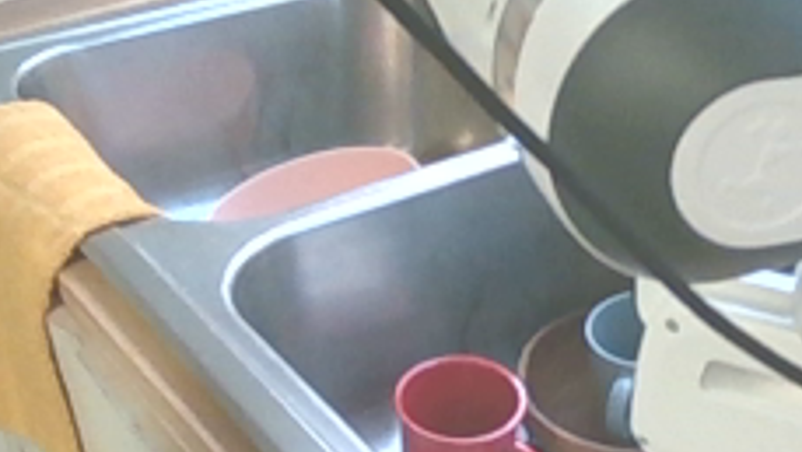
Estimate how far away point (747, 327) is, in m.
0.463
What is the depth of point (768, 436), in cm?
48.4
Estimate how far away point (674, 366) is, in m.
0.487
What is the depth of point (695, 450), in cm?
50.4
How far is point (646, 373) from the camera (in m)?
0.495
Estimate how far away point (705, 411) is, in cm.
49.2
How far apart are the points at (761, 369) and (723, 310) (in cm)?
2.6
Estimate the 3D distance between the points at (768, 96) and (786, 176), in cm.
2.3
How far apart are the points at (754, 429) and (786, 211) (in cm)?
15.9
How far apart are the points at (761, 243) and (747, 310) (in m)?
0.121
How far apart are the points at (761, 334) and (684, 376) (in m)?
0.038
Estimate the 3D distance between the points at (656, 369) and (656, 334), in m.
0.015
